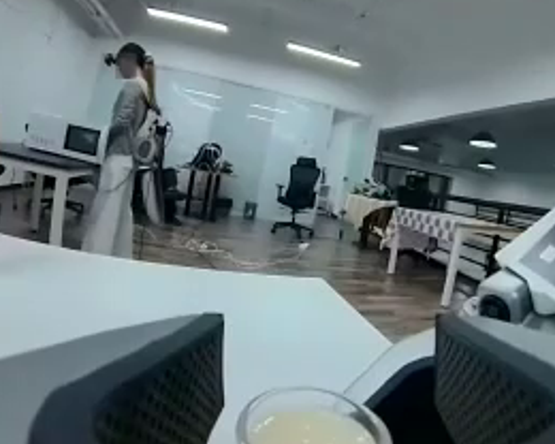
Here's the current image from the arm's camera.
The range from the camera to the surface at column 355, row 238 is 5.3 m.
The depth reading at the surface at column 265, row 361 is 0.3 m.
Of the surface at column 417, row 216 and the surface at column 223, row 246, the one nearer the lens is the surface at column 417, row 216.
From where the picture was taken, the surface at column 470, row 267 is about 3.7 m away.
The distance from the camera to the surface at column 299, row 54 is 5.5 m.
